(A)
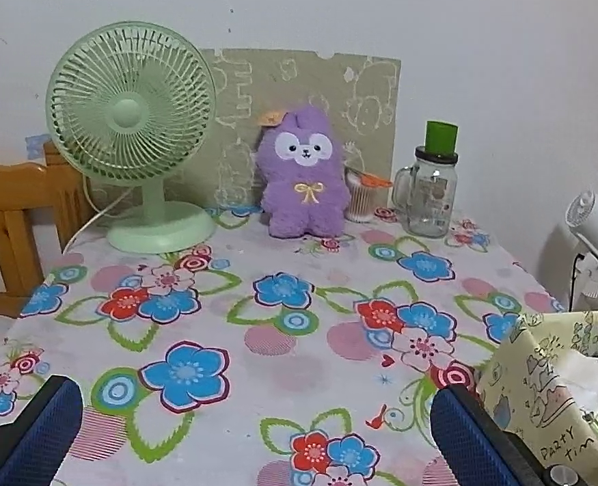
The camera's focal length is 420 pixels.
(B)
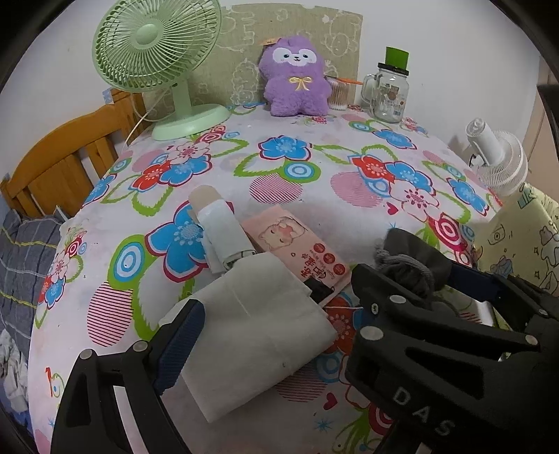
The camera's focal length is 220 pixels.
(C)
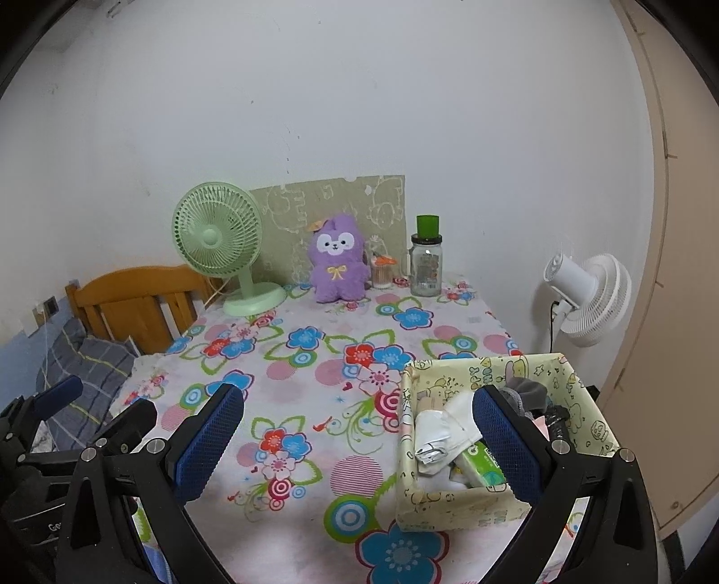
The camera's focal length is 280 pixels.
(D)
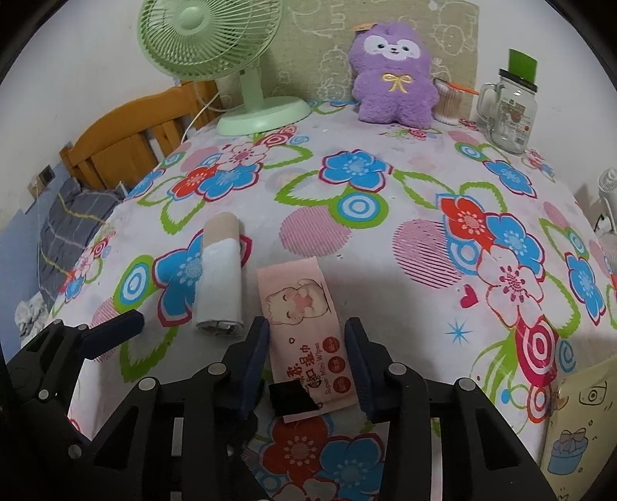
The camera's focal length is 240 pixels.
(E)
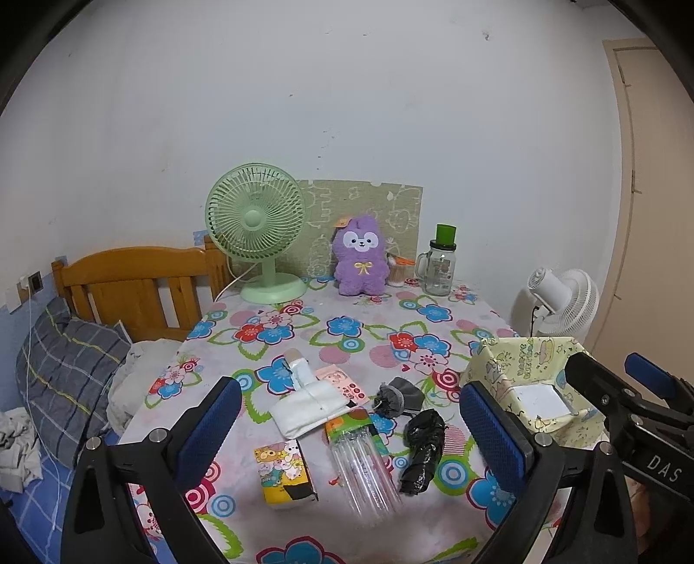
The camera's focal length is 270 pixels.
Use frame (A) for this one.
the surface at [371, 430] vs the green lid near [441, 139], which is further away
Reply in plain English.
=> Between the surface at [371, 430] and the green lid near [441, 139], the greater distance from the camera belongs to the green lid near [441, 139].
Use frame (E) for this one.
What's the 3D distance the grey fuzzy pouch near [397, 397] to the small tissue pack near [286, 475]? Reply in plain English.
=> The grey fuzzy pouch near [397, 397] and the small tissue pack near [286, 475] are 16.2 cm apart.
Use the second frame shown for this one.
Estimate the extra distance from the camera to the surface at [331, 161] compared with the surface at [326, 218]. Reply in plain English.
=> Relative to the surface at [326, 218], the surface at [331, 161] is further back by 6.4 cm.
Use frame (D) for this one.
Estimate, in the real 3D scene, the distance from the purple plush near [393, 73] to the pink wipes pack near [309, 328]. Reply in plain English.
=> The purple plush near [393, 73] and the pink wipes pack near [309, 328] sit about 35.5 cm from each other.
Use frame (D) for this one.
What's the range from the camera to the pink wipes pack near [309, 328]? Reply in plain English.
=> The estimated depth of the pink wipes pack near [309, 328] from the camera is 12.0 cm.
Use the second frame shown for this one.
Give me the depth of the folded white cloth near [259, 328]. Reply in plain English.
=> The depth of the folded white cloth near [259, 328] is 10.5 cm.
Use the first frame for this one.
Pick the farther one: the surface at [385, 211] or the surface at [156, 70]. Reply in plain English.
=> Checking the surface at [385, 211] against the surface at [156, 70], the farther from the camera turns out to be the surface at [385, 211].
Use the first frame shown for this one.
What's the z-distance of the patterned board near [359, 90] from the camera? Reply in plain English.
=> Along the camera's viewing axis, the patterned board near [359, 90] is 70.8 cm out.
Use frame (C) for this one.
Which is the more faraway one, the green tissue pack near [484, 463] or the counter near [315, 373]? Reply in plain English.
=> From the camera's viewpoint, the farther of the green tissue pack near [484, 463] and the counter near [315, 373] is the counter.
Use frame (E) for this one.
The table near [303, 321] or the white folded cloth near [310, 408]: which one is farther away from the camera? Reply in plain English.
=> Of the table near [303, 321] and the white folded cloth near [310, 408], the one farther from the camera is the table.
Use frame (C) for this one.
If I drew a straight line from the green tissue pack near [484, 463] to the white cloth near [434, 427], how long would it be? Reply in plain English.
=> The green tissue pack near [484, 463] and the white cloth near [434, 427] are 6.0 cm apart.
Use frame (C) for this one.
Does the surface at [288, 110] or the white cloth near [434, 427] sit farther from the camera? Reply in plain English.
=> Of the surface at [288, 110] and the white cloth near [434, 427], the more distant from the viewpoint is the surface at [288, 110].
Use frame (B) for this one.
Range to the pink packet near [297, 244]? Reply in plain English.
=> From where the picture was taken, the pink packet near [297, 244] is about 15.7 cm away.
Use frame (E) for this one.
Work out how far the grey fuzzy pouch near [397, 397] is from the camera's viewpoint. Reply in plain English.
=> As far as I can tell, the grey fuzzy pouch near [397, 397] is 31.2 cm from the camera.
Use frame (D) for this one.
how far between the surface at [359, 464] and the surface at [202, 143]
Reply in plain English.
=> The 3D distance between the surface at [359, 464] and the surface at [202, 143] comes to 43.6 cm.
